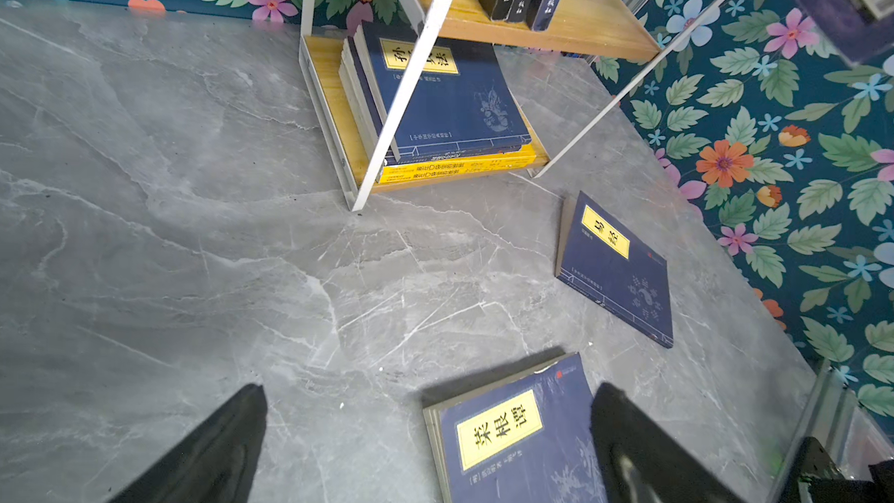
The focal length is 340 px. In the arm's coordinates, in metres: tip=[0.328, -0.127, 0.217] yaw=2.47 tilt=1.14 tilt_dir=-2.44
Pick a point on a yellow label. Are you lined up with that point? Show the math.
Yellow label: at (509, 422)
Spot straight below the gripper: (317, 452)
Error right in the picture ≈ 0.160 m
Error up in the picture ≈ 0.021 m
Picture right, in the arm's axes = (cos(yaw), sin(yaw)) = (cos(2.47), sin(2.47)) = (-0.783, 0.622)
Picture up, in the arm's axes = (-sin(yaw), cos(yaw)) = (-0.622, -0.783)
Move = error right × picture right + error up × picture up = 0.160 × (-0.783, 0.622) + 0.021 × (-0.622, -0.783) = (-0.138, 0.083) m
New position = tip + move = (0.328, -0.127) + (-0.138, 0.083) = (0.190, -0.044) m
Length of the move = √((-0.138)² + 0.083²) = 0.161 m
Lined up (within 0.02 m)? 0.161 ≥ 0.02, so no
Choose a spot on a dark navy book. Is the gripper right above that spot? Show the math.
Dark navy book: at (462, 119)
Spot straight below the gripper: (317, 452)
Error right in the picture ≈ 0.083 m
Error up in the picture ≈ 0.267 m
Picture right, in the arm's axes = (cos(yaw), sin(yaw)) = (cos(2.47), sin(2.47)) = (-0.783, 0.622)
Picture up, in the arm's axes = (-sin(yaw), cos(yaw)) = (-0.622, -0.783)
Move = error right × picture right + error up × picture up = 0.083 × (-0.783, 0.622) + 0.267 × (-0.622, -0.783) = (-0.231, -0.157) m
New position = tip + move = (0.328, -0.127) + (-0.231, -0.157) = (0.097, -0.284) m
Length of the move = √((-0.231)² + (-0.157)²) = 0.279 m
Lined up (within 0.02 m)? 0.279 ≥ 0.02, so no
